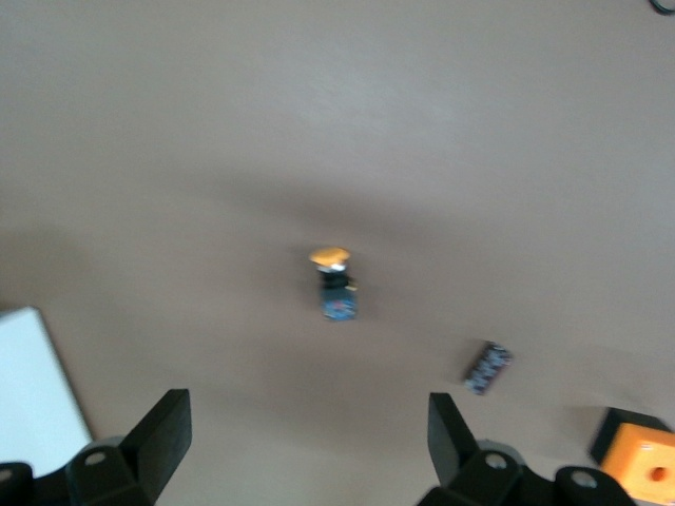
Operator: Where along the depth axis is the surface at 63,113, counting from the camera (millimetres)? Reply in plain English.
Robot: That's 455 mm.
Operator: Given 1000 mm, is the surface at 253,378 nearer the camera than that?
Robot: yes
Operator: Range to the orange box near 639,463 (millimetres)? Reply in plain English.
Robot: Maybe 468 mm.
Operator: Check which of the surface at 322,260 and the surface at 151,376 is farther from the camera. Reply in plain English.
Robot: The farther one is the surface at 151,376.
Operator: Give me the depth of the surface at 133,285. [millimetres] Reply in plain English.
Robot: Maybe 506 mm.
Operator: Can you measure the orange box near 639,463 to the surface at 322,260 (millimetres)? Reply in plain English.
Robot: My estimate is 435 mm.
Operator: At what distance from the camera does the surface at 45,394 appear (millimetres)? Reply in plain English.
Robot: About 502 mm.
